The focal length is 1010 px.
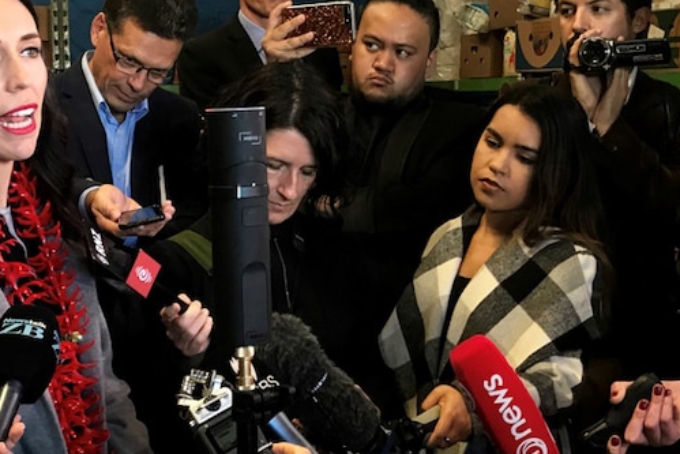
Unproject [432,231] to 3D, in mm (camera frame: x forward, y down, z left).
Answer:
(2219, 10, -203)

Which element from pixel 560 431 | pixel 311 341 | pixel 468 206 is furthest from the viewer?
pixel 468 206

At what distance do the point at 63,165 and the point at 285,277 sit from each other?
1.69 feet

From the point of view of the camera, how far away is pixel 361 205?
220 cm

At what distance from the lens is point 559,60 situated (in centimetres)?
292

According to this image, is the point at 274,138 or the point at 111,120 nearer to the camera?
the point at 274,138

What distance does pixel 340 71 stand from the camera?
2.67 meters

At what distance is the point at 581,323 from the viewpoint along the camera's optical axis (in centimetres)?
175

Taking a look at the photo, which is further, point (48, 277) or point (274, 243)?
point (274, 243)

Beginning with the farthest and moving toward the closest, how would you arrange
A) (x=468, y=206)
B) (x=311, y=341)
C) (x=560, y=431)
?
(x=468, y=206) > (x=560, y=431) > (x=311, y=341)

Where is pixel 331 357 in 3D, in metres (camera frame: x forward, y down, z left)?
(1.81, 0.24, 0.01)

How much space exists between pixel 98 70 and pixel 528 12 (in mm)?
1379

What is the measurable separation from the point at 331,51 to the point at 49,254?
1.41 metres

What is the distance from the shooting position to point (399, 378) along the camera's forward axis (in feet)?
6.10

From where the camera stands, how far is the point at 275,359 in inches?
46.3

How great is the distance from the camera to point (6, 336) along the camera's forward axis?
3.46 ft

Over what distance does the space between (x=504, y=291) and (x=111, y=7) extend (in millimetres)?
1196

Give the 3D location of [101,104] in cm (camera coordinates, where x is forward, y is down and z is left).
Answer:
(237, -28, 56)

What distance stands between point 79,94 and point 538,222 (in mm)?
1150

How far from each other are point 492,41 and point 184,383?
2889 mm

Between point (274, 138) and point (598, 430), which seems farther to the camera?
point (274, 138)

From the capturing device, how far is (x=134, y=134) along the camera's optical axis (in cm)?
242

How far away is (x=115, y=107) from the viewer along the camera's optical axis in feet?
7.74
